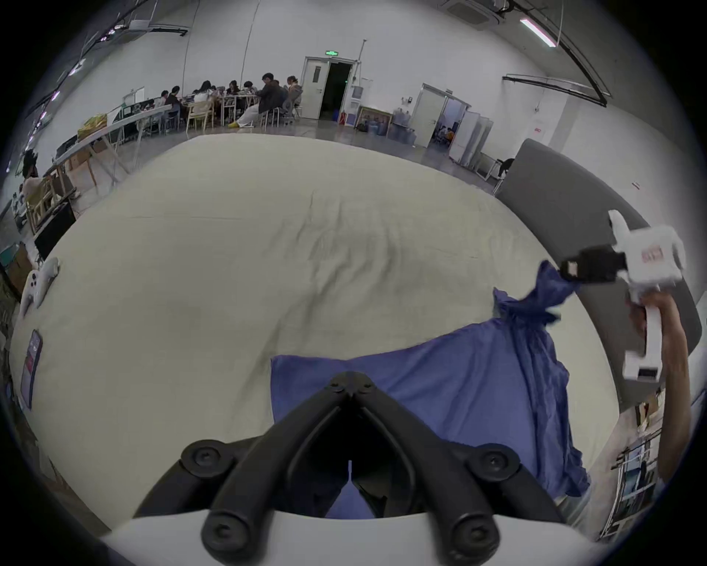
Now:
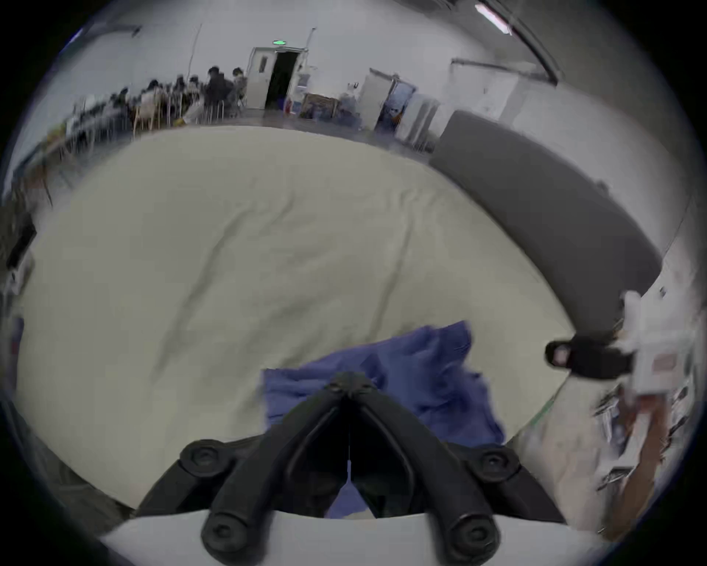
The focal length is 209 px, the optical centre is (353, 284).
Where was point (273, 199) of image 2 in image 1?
[388, 271]
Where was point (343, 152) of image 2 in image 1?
[426, 182]
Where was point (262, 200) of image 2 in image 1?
[378, 275]
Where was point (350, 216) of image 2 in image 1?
[468, 282]
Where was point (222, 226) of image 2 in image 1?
[344, 327]
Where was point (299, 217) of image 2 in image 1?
[424, 297]
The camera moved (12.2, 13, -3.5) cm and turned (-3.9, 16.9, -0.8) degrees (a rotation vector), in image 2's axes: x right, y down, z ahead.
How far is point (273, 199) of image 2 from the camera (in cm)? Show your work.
In image 1: (388, 271)
Lens distortion: too large to triangulate
Depth ≈ 39.2 cm
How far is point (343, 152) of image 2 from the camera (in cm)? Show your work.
In image 1: (426, 182)
Lens distortion: too large to triangulate
Depth ≈ 84.6 cm
